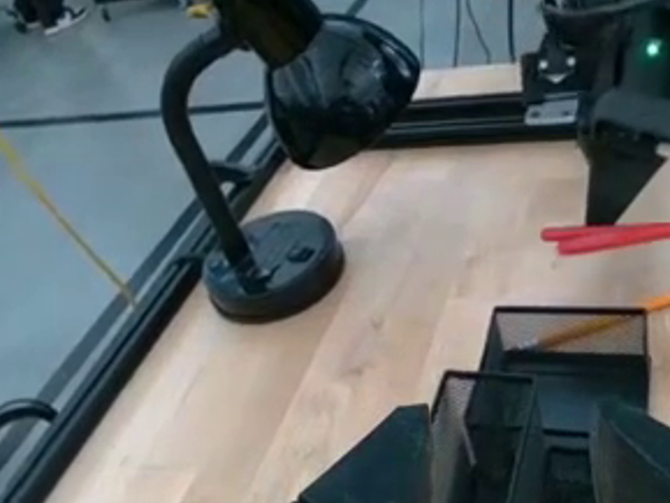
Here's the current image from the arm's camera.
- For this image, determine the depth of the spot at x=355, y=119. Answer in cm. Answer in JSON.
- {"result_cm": 56.7}
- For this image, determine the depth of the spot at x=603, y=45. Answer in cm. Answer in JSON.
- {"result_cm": 50.2}
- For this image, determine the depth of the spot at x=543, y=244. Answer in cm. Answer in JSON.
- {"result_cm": 62.2}
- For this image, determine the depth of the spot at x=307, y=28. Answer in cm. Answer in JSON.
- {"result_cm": 54.9}
